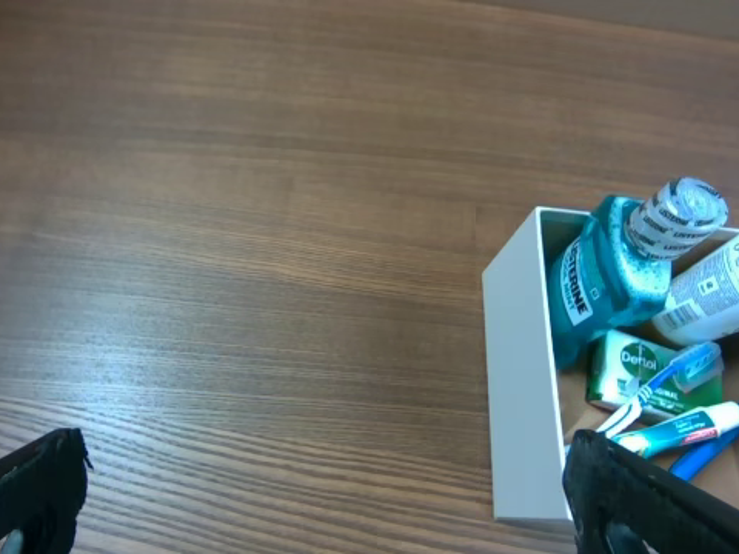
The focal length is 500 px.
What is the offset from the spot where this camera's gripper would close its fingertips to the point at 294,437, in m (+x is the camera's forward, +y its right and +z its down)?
(0.249, -0.044, 0.078)

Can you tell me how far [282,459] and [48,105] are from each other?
0.38 m

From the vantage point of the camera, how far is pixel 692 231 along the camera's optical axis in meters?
0.25

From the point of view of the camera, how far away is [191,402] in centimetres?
34.3

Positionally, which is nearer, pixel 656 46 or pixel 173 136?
pixel 173 136

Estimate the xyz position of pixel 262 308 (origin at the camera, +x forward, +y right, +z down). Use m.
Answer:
(0.380, -0.083, 0.024)

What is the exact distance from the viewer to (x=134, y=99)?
1.479 ft

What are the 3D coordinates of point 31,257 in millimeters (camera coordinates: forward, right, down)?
(370, -266, -15)

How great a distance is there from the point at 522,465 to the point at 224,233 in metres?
0.28

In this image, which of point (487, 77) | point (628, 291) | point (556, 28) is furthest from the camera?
point (556, 28)

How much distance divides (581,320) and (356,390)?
15.7 centimetres

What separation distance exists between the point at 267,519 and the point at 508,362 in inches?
7.51

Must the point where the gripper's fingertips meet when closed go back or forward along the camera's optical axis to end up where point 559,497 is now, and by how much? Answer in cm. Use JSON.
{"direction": "forward", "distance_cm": 16.4}

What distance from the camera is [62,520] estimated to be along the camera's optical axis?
0.271 ft

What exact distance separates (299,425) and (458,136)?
0.30 metres

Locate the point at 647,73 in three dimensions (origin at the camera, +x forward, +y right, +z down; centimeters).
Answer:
(55.4, 29.5, -21.8)

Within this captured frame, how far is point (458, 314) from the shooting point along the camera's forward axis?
0.40 meters

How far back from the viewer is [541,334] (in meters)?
0.30

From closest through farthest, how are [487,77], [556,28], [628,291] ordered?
[628,291] < [487,77] < [556,28]

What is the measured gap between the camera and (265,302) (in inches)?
15.07

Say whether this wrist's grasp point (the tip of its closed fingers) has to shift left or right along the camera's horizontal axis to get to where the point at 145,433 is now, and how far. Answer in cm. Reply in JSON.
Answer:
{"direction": "left", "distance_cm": 14.5}

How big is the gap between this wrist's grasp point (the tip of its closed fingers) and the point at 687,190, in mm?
241

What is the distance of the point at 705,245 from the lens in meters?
0.36

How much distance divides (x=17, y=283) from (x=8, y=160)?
122mm

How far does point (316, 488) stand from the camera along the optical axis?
0.33 meters

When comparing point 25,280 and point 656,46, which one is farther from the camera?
point 656,46
